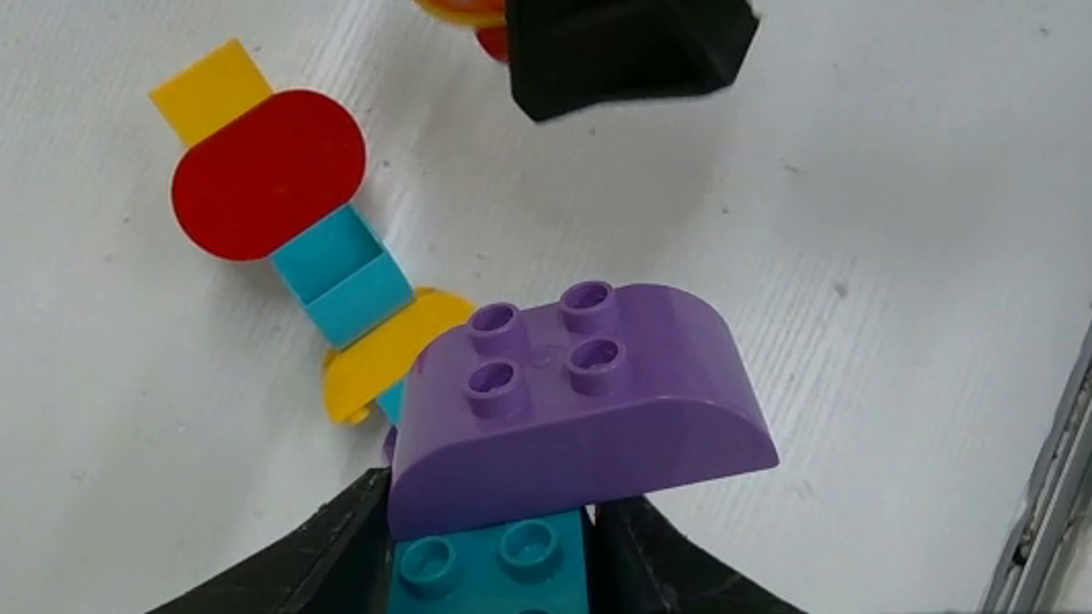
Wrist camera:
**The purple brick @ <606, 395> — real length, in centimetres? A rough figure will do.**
about 6 centimetres

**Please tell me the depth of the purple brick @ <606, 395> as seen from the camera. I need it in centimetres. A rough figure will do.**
about 12 centimetres

